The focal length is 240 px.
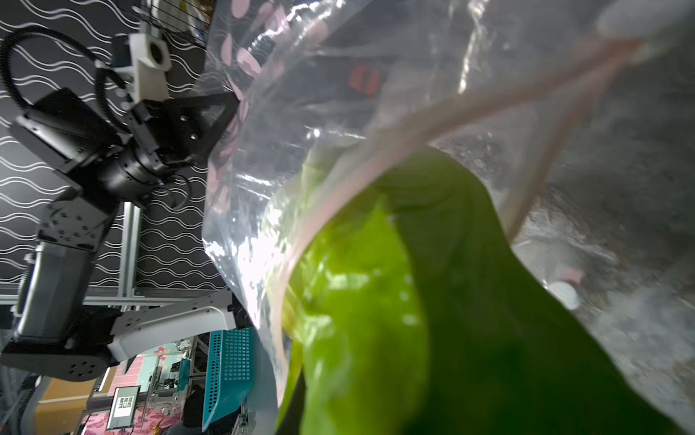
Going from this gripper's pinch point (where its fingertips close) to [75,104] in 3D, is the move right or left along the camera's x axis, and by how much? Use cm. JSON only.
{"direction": "left", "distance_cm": 29.5}

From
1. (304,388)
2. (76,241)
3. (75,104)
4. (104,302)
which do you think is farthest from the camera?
(104,302)

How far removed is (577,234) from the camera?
17.9 cm

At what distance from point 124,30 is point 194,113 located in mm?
379

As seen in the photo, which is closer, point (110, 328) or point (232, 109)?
point (232, 109)

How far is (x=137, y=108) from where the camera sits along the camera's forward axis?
260 millimetres

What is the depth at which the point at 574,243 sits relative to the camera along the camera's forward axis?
0.590 ft

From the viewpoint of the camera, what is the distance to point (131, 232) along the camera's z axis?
0.63 metres

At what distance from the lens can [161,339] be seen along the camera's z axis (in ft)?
1.41

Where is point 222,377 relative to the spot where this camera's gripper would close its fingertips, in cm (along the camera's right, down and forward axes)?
(-33.6, 39.7, 61.6)

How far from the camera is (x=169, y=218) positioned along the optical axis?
659mm

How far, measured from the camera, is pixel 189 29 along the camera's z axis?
1.368ft

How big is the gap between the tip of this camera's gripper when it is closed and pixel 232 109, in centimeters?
29.2

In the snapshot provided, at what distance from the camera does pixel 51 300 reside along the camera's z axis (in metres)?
0.33

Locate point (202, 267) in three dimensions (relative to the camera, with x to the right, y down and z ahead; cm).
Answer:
(-41.9, 15.8, 75.9)

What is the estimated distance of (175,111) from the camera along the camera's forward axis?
283 millimetres

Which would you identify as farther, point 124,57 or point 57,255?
point 57,255

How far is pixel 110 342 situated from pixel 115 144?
0.31m

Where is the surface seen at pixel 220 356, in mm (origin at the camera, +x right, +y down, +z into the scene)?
(-355, 409, 744)

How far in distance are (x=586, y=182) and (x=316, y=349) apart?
229mm

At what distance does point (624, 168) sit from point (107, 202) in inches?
19.90

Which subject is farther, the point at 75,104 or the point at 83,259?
the point at 83,259

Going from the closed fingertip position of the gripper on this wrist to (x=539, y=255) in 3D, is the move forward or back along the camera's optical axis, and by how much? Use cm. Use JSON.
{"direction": "forward", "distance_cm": 10.2}

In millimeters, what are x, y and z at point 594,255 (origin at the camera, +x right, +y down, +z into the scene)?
(181, 28, 171)

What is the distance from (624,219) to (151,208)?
824 mm

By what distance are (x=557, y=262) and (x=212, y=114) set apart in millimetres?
369

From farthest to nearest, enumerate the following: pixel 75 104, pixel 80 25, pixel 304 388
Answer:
pixel 80 25
pixel 75 104
pixel 304 388
